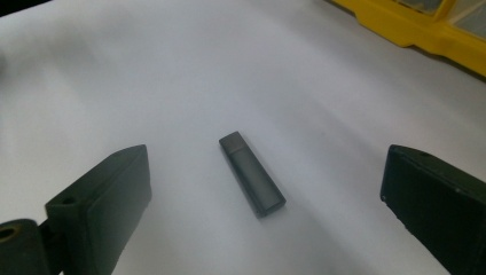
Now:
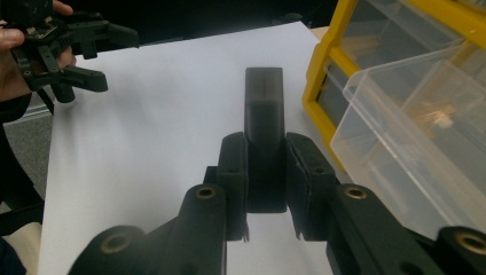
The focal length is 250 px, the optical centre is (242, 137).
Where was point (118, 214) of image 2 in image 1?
hidden
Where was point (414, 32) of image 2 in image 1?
out of view
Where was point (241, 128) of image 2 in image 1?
[236, 38]
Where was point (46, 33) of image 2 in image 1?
out of view
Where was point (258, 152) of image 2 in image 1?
moved
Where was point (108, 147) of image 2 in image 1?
[49, 108]
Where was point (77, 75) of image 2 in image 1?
out of view
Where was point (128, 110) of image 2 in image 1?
[73, 59]
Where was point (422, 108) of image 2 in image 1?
out of view
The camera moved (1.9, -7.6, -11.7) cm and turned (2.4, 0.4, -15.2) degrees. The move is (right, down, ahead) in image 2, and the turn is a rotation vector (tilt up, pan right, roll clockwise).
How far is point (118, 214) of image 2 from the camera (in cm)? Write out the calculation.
In image 1: hidden, so can't triangulate
Depth: about 28.8 cm
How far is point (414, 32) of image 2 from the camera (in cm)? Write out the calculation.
In image 1: out of view, so can't triangulate
Depth: about 19.9 cm
